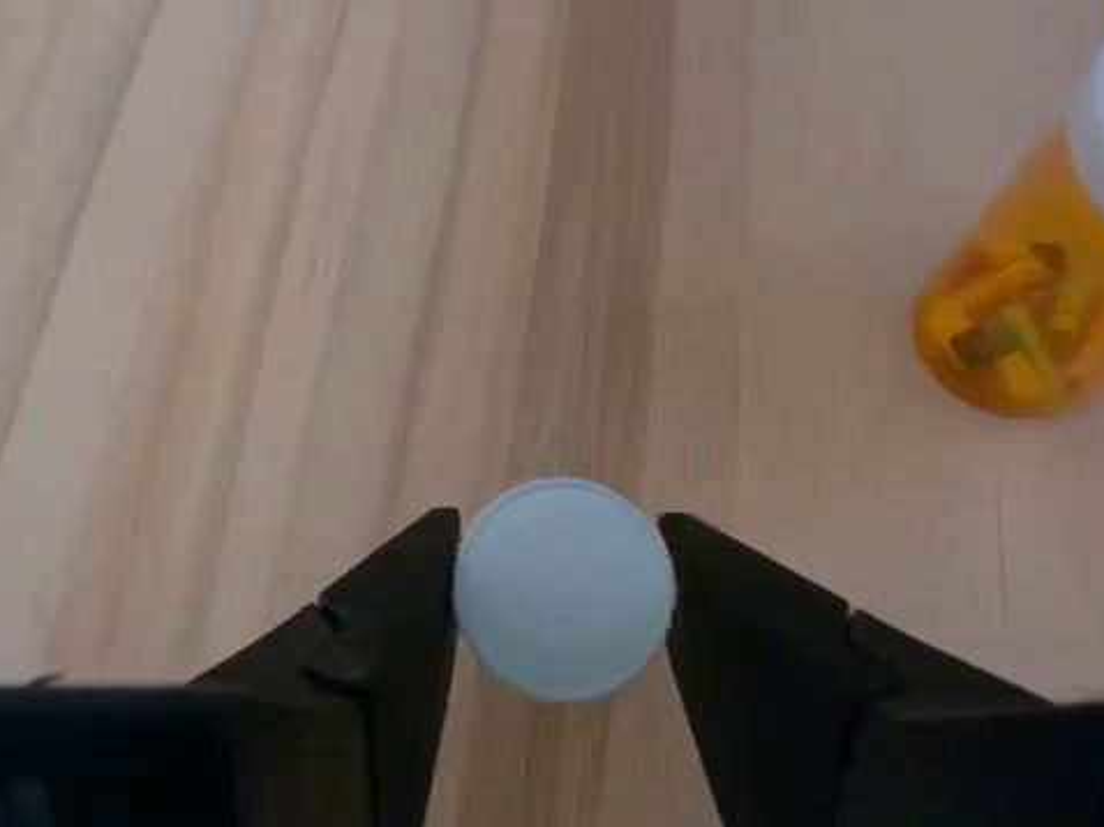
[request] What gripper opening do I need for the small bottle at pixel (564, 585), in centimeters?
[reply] The width of the small bottle at pixel (564, 585) is 2.6 centimeters.
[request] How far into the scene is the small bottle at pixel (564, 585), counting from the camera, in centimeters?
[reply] The depth of the small bottle at pixel (564, 585) is 9.0 centimeters.
